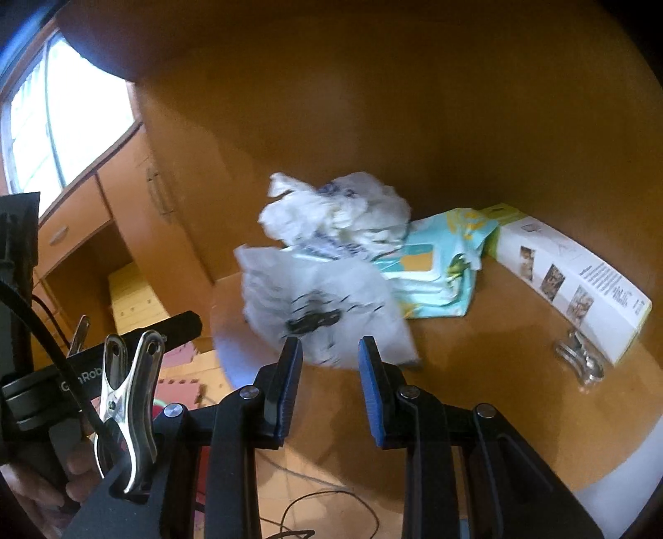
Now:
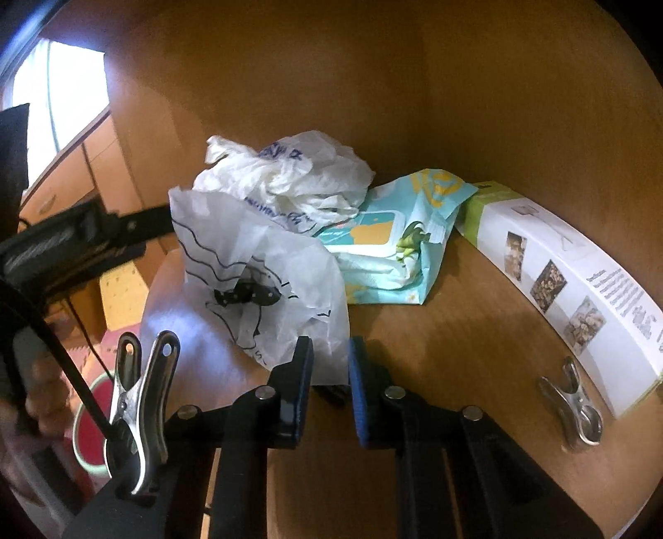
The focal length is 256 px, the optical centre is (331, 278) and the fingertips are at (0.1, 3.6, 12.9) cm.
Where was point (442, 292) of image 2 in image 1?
[478, 304]
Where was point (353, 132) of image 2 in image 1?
[387, 167]
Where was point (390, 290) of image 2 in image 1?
[440, 305]
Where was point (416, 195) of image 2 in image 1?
[452, 231]
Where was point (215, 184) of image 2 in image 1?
[286, 217]
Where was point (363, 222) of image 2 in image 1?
[408, 252]
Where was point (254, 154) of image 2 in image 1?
[315, 192]
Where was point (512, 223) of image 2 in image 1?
[524, 239]
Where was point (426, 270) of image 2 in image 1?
[468, 289]
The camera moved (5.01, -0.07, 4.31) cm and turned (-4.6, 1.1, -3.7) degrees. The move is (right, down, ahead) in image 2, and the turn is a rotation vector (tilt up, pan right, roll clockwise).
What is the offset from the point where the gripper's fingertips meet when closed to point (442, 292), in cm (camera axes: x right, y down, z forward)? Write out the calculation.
In image 1: (478, 304)
Lens distortion: too large to triangulate
Estimated depth: about 15.3 cm
Right of the camera: about 7.1 cm
Down from the camera: about 0.9 cm
Offset = (right, down, depth) - fingertips = (7.1, 0.9, 15.3) - (0.1, 3.6, 12.9) = (7.0, -2.7, 2.4) cm
Between the fingers? no
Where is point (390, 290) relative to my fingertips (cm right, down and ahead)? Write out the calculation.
In image 1: (440, 305)
Lens distortion: too large to triangulate
Estimated depth: about 15.1 cm
Right of the camera = (x - centre x) * depth / focal length = (390 - 331) * 15.1 / 256 = 3.5 cm
Down from the camera = (y - centre y) * depth / focal length = (290 - 278) * 15.1 / 256 = 0.7 cm
Offset = (right, down, depth) - fingertips = (3.5, 0.7, 15.1) - (0.1, 3.6, 12.9) = (3.4, -2.9, 2.2) cm
Between the fingers? no
